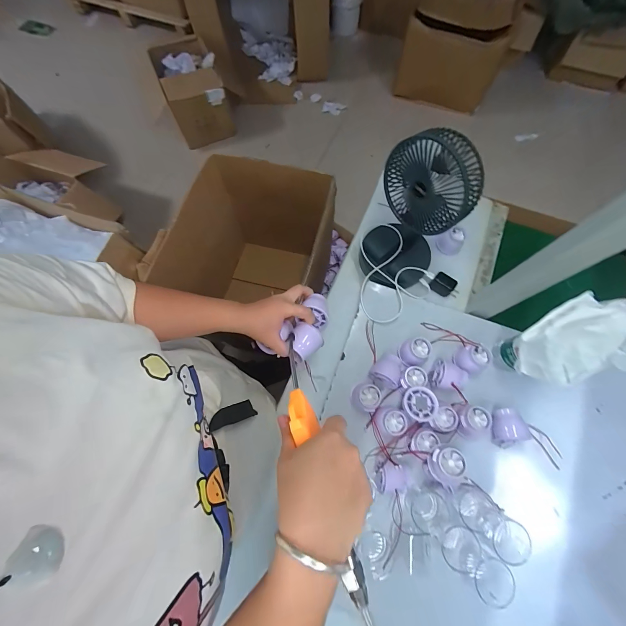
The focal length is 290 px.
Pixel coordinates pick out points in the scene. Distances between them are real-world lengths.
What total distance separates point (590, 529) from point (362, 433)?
39.9 centimetres

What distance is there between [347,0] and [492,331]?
2.466 m

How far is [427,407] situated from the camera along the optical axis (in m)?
0.504

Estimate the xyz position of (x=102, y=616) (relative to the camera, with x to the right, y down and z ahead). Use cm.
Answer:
(-12.3, 17.8, 18.1)

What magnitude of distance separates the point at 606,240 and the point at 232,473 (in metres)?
0.545

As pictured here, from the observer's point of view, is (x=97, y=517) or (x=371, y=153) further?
(x=371, y=153)

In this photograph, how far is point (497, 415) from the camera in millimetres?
518

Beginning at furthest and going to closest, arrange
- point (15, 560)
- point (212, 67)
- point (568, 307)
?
1. point (212, 67)
2. point (568, 307)
3. point (15, 560)

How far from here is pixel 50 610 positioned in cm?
16.5

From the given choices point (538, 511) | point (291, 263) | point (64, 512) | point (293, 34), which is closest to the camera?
point (64, 512)

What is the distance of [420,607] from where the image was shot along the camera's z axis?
0.466 m

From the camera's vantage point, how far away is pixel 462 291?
0.647 m

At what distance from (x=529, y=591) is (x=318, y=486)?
0.505 m

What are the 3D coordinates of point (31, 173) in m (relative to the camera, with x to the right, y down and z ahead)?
(-1.211, -0.603, 1.276)

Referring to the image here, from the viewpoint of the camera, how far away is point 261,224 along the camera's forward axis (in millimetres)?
1042

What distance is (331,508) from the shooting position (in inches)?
9.35

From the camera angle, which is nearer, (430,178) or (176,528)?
(176,528)

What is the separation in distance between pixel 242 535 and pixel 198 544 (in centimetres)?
11.9

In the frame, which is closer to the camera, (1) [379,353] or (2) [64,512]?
(2) [64,512]

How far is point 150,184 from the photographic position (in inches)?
67.78

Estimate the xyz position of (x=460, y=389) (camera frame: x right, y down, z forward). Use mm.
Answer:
(268, 137, 530)

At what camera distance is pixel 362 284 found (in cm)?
64.9

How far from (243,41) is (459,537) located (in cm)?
269.1
